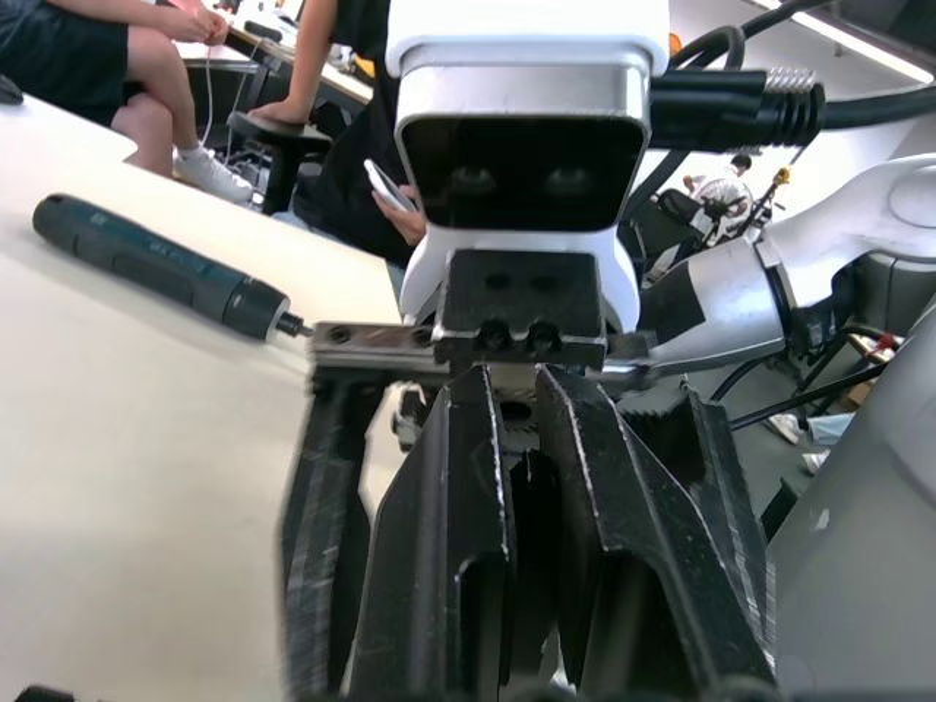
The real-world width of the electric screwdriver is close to 36 millimeters.
